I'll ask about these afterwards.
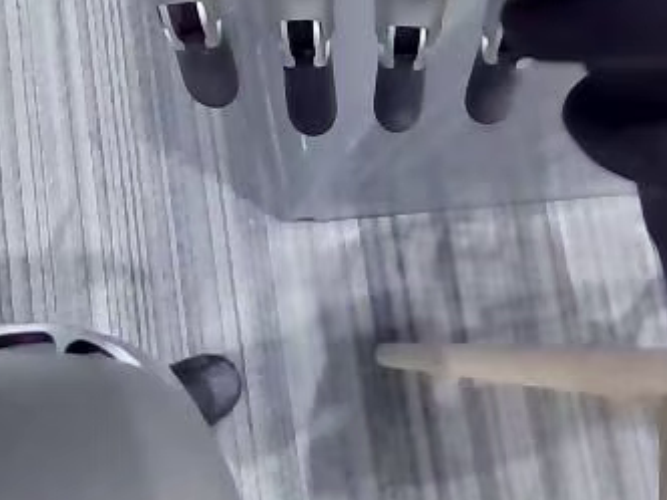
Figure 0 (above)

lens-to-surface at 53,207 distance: 60.4cm.
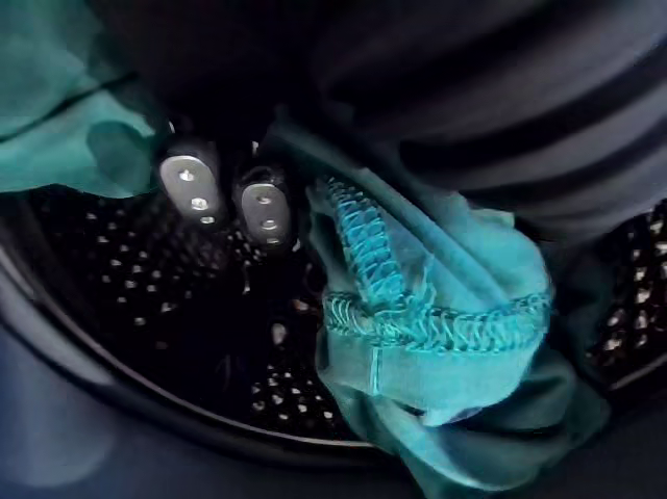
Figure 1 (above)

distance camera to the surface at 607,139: 6.7cm.
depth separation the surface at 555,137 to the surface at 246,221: 3.5cm.
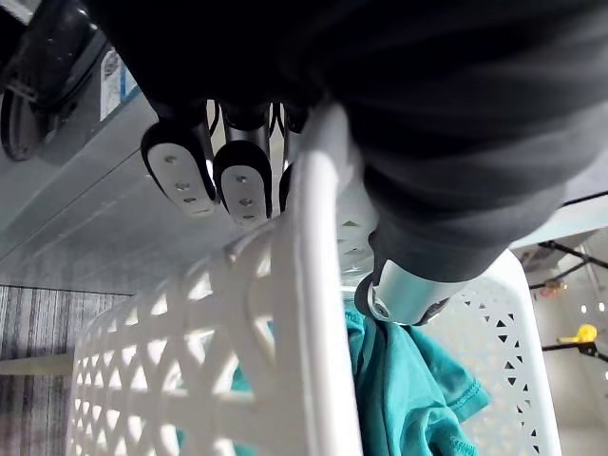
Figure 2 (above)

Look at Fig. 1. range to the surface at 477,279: 9.3cm.
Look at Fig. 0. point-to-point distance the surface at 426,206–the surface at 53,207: 36.4cm.
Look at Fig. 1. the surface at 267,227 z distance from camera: 10.6cm.
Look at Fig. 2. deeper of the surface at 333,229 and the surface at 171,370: The surface at 171,370.
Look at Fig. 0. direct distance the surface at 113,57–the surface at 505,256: 45.6cm.
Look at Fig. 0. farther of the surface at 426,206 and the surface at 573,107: The surface at 426,206.
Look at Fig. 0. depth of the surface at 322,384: 62.8cm.
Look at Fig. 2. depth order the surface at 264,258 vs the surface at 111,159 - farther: The surface at 111,159.
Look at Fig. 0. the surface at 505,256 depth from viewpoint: 67.1cm.
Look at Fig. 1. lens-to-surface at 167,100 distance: 9.4cm.
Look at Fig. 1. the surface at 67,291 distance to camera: 19.2cm.
